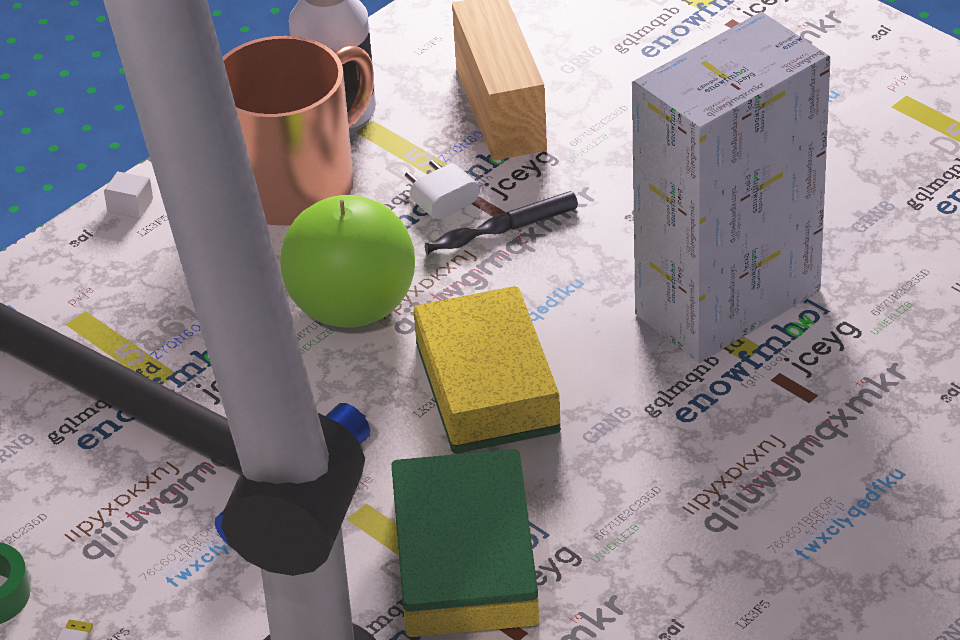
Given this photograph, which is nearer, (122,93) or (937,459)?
(937,459)

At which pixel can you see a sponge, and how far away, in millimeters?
[464,543], 1634 millimeters

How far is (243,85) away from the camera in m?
1.899

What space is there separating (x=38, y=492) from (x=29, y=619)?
100 millimetres

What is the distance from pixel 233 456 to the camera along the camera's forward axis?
170.6cm

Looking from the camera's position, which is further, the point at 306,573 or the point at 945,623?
the point at 945,623

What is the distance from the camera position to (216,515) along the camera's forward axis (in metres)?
1.697

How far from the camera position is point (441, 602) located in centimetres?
160.2

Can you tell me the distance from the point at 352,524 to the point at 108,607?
147 mm

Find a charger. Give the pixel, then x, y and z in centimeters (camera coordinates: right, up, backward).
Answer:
[443,190], at (-2.3, 8.3, -187.6)

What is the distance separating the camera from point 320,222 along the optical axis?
1.771m

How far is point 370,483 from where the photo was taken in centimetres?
171.1

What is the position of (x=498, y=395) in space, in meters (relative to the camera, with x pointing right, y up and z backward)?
(0.011, -0.044, -1.714)

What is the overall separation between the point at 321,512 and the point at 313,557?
0.028 m

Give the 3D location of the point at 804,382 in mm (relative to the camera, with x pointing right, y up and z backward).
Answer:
(194, -37, -1756)

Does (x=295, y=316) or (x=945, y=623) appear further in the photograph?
(x=295, y=316)

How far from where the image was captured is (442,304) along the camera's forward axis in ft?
5.824

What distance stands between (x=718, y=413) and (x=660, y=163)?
15.6 cm

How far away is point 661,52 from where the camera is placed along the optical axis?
2.002 m
